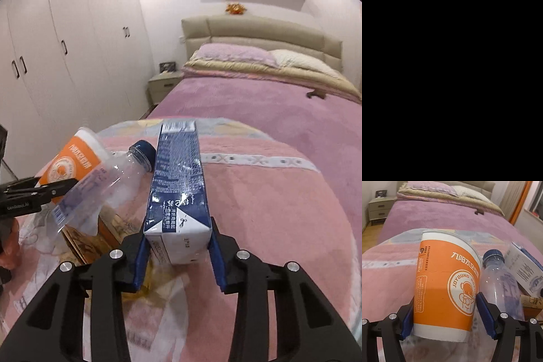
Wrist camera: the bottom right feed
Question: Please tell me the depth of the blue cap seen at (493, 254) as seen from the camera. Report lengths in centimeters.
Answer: 17.3

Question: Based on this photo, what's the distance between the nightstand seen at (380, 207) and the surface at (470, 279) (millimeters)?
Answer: 1875

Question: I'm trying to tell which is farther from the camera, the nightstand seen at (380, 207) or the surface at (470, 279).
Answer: nightstand seen at (380, 207)

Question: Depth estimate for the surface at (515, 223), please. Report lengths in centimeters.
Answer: 190.4

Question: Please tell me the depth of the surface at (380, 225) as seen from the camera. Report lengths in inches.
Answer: 53.0

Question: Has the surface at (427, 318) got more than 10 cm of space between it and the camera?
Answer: No

